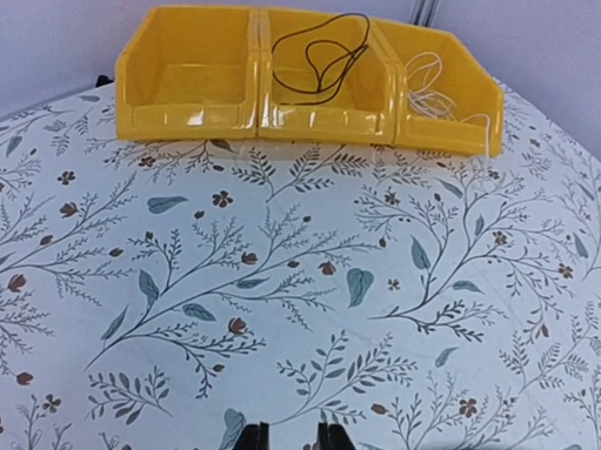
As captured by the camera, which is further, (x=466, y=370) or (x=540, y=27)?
(x=540, y=27)

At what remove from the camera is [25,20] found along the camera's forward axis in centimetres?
32.0

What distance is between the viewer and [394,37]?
43.1 centimetres

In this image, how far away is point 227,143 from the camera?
1.169 feet

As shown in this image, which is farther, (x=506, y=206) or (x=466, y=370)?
(x=506, y=206)

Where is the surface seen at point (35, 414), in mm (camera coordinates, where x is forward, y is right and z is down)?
(184, -158, 112)

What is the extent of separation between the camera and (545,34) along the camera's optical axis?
1.629 ft

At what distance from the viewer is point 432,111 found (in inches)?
16.61

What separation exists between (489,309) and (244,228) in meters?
0.197

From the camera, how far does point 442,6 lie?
0.632 metres

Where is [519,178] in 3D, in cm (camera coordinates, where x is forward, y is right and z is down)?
(39.3, 23.9, -5.3)

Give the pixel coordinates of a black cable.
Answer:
[320, 60]

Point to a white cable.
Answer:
(428,84)

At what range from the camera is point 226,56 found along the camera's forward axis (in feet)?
1.415

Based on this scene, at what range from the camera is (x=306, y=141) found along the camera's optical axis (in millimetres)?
363

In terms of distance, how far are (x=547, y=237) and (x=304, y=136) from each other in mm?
252

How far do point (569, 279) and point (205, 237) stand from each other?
32.1 cm

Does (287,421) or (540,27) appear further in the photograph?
(540,27)

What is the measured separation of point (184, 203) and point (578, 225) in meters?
0.394
